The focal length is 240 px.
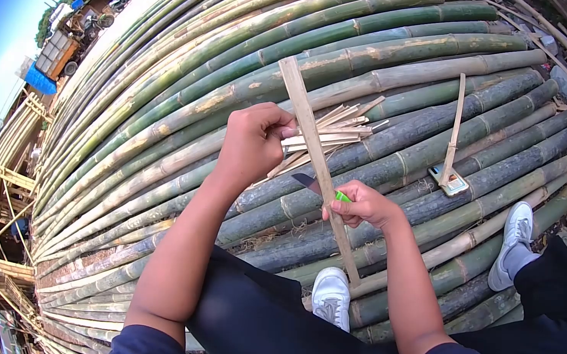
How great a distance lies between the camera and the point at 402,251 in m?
0.34

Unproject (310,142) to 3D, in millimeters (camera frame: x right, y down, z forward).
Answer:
(37, -48, 320)

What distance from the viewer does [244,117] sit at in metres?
0.27

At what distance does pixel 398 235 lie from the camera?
0.35 metres

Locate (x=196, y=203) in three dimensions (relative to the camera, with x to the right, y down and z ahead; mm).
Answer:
(-109, 32, 280)

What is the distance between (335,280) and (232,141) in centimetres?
47.3

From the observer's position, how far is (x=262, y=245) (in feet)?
2.54

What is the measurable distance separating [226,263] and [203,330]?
13.0 cm

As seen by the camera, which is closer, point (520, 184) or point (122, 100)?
point (520, 184)

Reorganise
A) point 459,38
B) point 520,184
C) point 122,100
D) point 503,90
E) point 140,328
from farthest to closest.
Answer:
point 122,100 → point 459,38 → point 503,90 → point 520,184 → point 140,328

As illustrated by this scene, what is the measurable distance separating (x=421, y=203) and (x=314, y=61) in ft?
1.96

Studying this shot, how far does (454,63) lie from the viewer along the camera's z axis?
632mm

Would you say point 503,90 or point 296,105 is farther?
point 503,90

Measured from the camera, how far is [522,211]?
1.351 feet

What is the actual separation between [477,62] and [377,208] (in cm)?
81.9

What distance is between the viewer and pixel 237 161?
27.7cm

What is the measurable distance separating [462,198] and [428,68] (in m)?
0.49

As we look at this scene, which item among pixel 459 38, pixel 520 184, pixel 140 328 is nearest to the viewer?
pixel 140 328

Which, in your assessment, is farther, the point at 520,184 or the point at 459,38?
the point at 459,38

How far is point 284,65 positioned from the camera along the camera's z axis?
0.27 meters

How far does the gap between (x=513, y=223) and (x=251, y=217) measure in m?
0.80

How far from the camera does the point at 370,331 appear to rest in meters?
0.55

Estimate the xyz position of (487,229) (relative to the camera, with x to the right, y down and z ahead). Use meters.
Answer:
(0.593, 0.150, 0.482)
